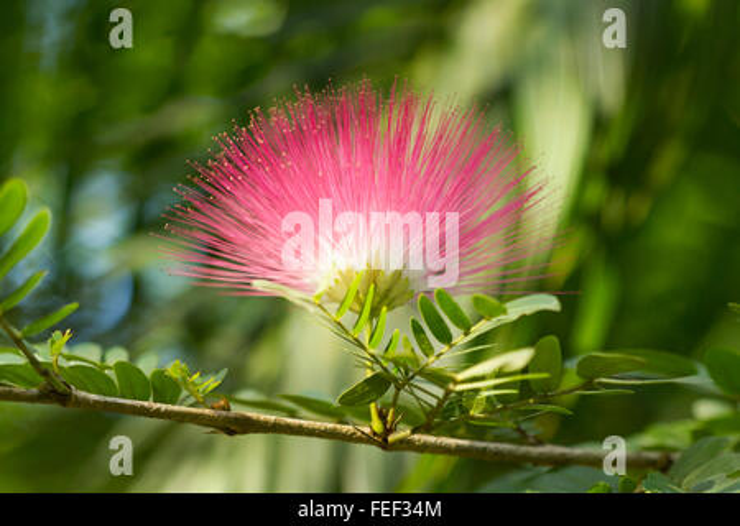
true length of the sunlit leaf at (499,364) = 1.2 cm.
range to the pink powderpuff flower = 18.4 cm.
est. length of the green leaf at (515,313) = 1.7 cm.
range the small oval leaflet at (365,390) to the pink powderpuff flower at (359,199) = 3.3 cm.
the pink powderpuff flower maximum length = 6.6 cm.
